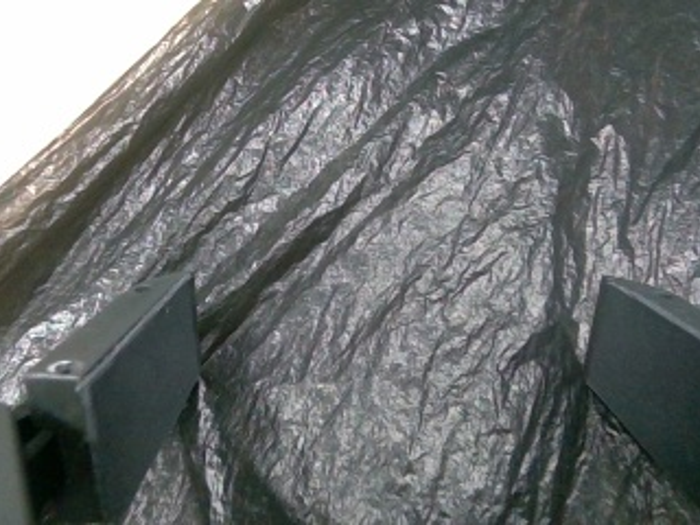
the bag located at [407, 197] z-depth: 4.9 inches.
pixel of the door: Door not visible.
measured depth of the spot at pixel [333, 57]: 5.8 inches.
